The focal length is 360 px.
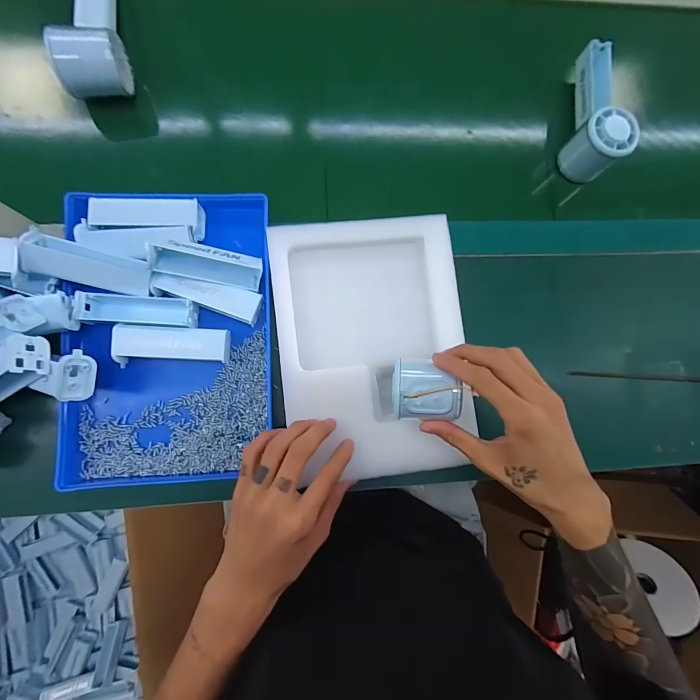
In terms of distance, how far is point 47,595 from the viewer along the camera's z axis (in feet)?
2.428

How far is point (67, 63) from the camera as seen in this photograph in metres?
0.341

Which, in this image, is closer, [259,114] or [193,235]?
[193,235]

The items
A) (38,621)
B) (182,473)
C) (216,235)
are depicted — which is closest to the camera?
(182,473)

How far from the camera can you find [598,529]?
0.278 m

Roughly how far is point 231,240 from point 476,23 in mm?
805

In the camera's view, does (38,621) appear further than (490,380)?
Yes

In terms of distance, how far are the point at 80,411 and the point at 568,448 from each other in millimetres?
437

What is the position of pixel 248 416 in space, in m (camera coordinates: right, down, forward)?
(-0.102, 0.067, 0.359)

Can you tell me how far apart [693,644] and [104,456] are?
1180 mm

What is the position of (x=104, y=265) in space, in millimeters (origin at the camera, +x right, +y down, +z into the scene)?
(-229, -79, 332)

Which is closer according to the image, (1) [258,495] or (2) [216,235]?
(1) [258,495]

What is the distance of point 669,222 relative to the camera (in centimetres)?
42.4

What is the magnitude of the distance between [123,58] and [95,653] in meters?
1.014

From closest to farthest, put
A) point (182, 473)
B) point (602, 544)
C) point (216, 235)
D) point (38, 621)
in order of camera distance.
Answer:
point (602, 544), point (182, 473), point (216, 235), point (38, 621)

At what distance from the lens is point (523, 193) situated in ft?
1.592

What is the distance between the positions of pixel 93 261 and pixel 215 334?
0.417 feet

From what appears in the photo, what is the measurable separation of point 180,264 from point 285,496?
23.4 cm

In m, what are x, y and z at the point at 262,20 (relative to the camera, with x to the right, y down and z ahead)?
(-0.166, -0.626, 0.674)

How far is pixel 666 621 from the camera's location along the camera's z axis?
78.3 centimetres

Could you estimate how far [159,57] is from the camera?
0.633 m

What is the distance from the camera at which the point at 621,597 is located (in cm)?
28.0

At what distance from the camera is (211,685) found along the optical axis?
0.907ft
